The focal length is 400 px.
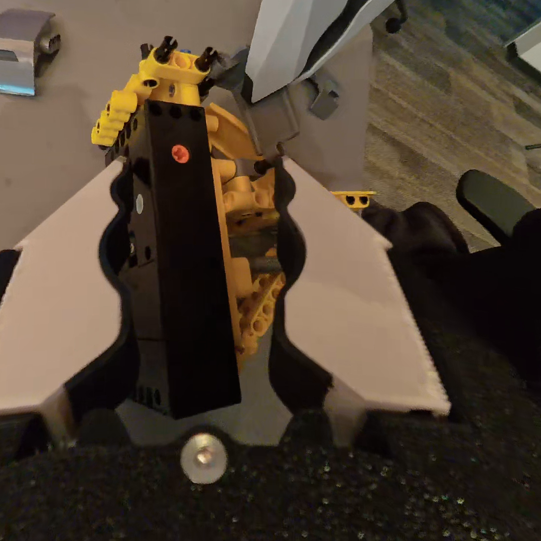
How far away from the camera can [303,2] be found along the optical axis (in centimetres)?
10.4

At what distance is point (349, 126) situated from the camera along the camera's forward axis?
0.305 metres

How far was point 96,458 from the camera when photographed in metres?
0.054

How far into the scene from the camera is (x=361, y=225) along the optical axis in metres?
0.104

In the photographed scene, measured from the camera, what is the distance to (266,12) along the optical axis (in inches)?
4.52

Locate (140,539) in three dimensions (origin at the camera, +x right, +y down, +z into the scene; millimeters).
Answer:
(-15, 29, 49)

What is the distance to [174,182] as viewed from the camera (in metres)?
0.133

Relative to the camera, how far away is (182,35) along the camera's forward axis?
9.36 inches

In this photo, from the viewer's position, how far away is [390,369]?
0.075 metres

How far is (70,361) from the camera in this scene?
0.067 metres
